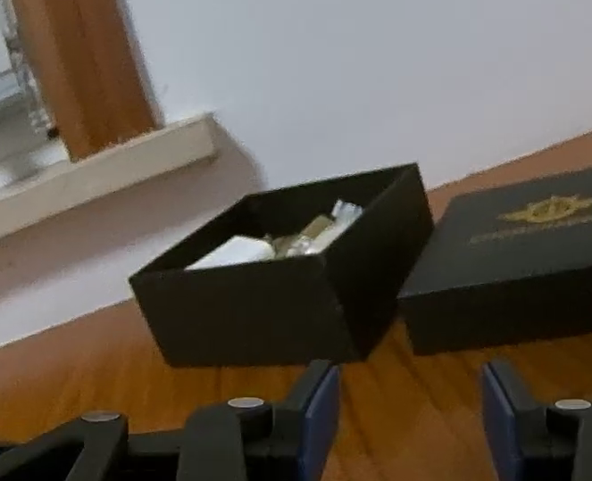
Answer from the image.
<question>Camera distance of the point at (133, 122)? No need to be exact.</question>
<answer>0.48 m</answer>
<question>What's the range from the camera to the point at (424, 226)? No need to be exact.</question>
<answer>0.38 m</answer>
<question>Estimate how far from the lens the point at (13, 104) is. No need to be exact.</question>
<answer>0.54 m</answer>
<question>Which object, the point at (199, 25) or the point at (490, 200), has more distance to the camera?</question>
<answer>The point at (199, 25)</answer>
<question>How far off is the point at (214, 356) from whoever took this picture? No need to be exact.</question>
<answer>0.35 m</answer>
<question>Estimate the true distance between the point at (214, 356) and the point at (490, 200). No need to be exact.</question>
<answer>0.17 m</answer>
<question>I'm checking: the point at (171, 308) further than 0.8 m from the camera? (yes/no)</question>
<answer>No</answer>
